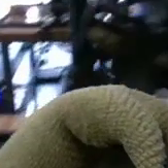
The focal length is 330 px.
Question: Can you tell me which is farther away, the surface at (x=59, y=28) or the cloth located at (x=94, y=138)?
Answer: surface at (x=59, y=28)

Question: What's the z-distance of the surface at (x=54, y=161) from the camera? (in inches)
Answer: 3.8

Question: What is the depth value of the surface at (x=121, y=162)? (in inches)
Answer: 3.2

Question: Is the surface at (x=98, y=58) nearer to the camera than the surface at (x=18, y=157), or the other way round?
Answer: surface at (x=18, y=157)

